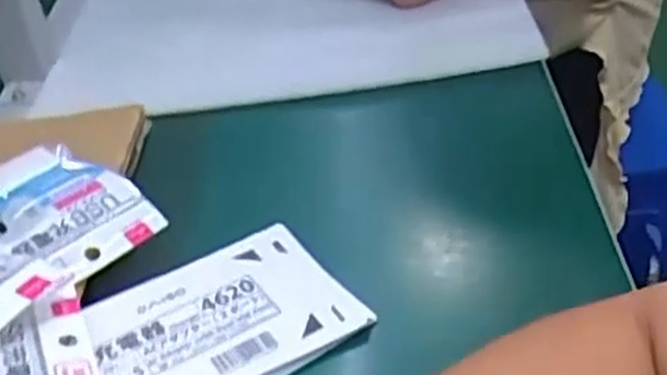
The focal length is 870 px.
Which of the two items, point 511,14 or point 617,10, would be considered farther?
point 617,10

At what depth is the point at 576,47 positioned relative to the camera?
923 mm

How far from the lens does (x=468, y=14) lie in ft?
2.295

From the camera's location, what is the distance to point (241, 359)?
17.92 inches

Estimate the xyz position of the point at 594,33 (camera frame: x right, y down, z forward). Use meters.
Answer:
(0.269, -0.159, 0.906)

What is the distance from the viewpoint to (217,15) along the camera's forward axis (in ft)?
2.530

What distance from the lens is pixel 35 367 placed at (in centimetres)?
42.3

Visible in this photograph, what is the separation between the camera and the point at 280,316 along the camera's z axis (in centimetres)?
47.5

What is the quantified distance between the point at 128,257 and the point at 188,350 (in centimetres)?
7.8

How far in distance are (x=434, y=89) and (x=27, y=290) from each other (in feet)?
1.080

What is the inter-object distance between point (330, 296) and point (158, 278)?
0.105 meters

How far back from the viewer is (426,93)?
2.101 feet

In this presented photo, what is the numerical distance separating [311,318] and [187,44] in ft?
1.317

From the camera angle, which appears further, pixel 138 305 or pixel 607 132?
pixel 607 132

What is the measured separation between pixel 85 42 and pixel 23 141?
18.8 centimetres

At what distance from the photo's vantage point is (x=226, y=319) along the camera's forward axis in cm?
48.1

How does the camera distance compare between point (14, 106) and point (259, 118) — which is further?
point (14, 106)

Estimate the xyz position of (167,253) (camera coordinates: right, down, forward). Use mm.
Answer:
(-102, 41, 534)

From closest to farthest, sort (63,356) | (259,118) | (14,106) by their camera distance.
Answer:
(63,356) < (259,118) < (14,106)

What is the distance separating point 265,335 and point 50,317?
4.51 inches

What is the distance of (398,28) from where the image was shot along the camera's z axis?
73.3 centimetres

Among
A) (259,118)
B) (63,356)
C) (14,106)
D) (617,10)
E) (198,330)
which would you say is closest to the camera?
(63,356)

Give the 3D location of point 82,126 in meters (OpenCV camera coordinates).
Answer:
(-0.193, -0.047, 0.668)
